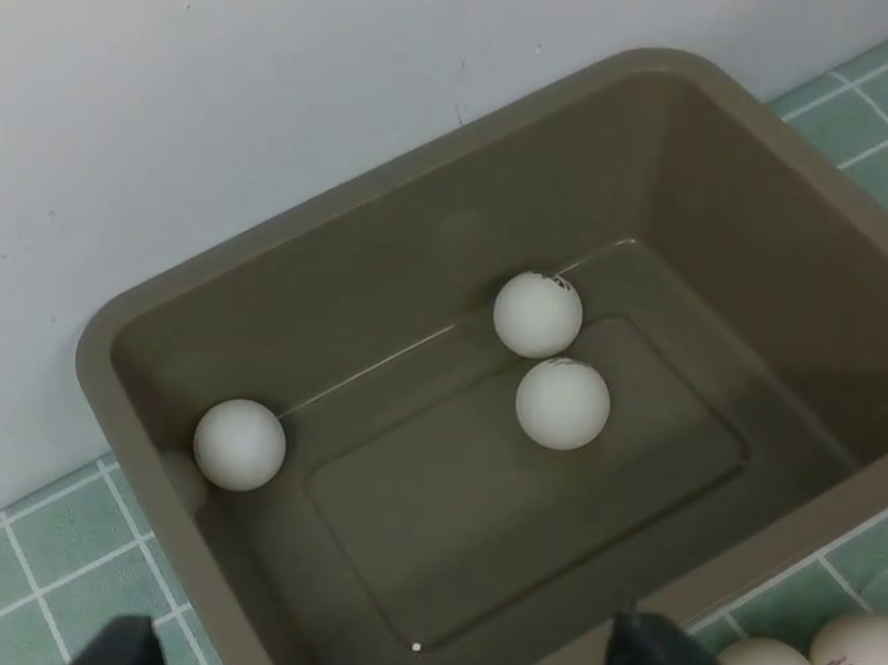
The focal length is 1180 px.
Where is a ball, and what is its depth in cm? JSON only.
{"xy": [539, 307], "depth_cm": 52.4}
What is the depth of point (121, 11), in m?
0.37
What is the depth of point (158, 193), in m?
0.44
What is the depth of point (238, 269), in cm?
47.4
